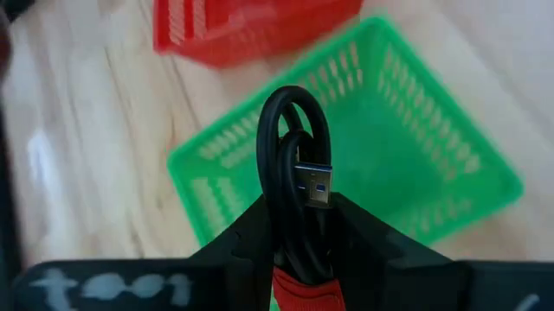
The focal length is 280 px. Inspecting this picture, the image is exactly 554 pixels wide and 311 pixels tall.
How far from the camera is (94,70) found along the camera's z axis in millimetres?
299

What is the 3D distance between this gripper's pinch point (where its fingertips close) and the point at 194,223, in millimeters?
95

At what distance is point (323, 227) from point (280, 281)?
2.2 cm

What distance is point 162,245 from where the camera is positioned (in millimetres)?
235

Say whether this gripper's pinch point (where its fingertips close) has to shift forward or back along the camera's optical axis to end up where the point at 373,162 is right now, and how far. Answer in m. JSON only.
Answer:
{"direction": "forward", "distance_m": 0.072}

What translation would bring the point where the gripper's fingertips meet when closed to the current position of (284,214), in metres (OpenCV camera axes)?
(-0.009, -0.002, -0.025)

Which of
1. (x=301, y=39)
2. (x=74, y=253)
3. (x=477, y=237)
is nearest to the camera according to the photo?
(x=477, y=237)

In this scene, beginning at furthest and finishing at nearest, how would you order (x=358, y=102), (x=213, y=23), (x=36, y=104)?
1. (x=36, y=104)
2. (x=213, y=23)
3. (x=358, y=102)

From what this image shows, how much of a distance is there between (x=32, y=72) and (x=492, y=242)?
48.4 cm

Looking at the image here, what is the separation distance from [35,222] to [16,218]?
0.03 m

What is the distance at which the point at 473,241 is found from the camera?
160mm

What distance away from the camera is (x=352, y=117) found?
0.629 feet

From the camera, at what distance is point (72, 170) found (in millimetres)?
288

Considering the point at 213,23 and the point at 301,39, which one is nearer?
the point at 301,39

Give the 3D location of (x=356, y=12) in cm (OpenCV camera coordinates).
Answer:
(5.5, -10.4, 19.9)

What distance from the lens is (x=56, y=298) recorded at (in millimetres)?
36

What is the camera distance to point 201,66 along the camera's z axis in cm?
24.8

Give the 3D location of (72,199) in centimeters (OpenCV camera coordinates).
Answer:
(-21.0, 4.2, 28.2)

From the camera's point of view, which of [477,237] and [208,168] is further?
[208,168]

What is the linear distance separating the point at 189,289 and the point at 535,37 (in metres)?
0.23

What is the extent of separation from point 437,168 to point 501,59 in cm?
7.7

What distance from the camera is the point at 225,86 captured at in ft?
0.77

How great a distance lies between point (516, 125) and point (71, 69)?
41.0 cm

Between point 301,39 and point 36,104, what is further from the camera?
point 36,104

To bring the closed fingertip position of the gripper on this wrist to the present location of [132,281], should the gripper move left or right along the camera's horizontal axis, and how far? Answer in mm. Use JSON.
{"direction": "left", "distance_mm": 28}

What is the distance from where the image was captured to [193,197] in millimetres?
184

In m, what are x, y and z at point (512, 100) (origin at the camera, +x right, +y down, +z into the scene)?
(0.137, -0.034, 0.163)
